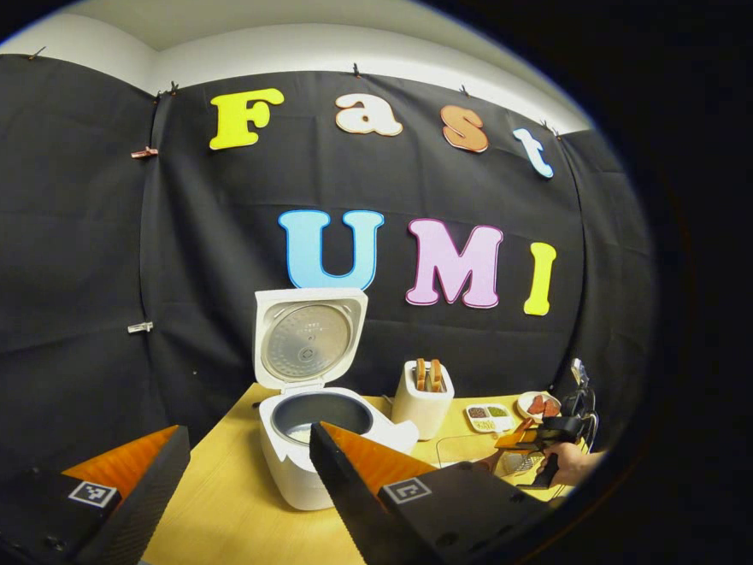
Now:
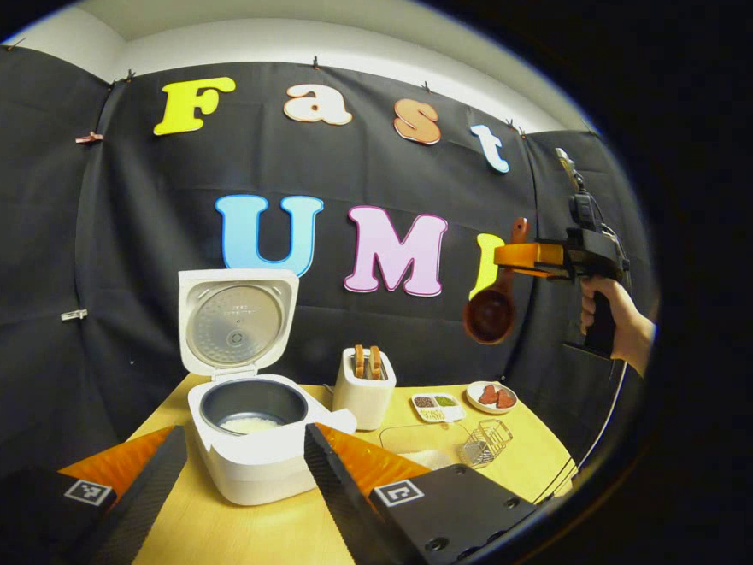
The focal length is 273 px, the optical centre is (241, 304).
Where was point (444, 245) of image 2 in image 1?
[500, 256]
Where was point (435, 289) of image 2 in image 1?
[492, 300]
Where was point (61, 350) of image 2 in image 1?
[126, 362]
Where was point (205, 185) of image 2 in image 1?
[267, 200]
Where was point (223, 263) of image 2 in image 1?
[289, 278]
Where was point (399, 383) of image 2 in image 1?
[456, 395]
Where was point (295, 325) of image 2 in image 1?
[362, 340]
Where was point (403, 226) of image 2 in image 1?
[461, 238]
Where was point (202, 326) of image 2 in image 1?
[275, 343]
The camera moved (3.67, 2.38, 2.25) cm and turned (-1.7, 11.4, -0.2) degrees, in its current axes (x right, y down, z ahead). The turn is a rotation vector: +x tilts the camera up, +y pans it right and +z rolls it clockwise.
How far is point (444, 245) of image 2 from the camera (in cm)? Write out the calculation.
In image 1: (500, 256)
Lens distortion: too large to triangulate
Depth by eye ≈ 70.6 cm
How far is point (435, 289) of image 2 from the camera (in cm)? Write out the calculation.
In image 1: (492, 300)
Lens distortion: too large to triangulate
Depth by eye ≈ 74.4 cm
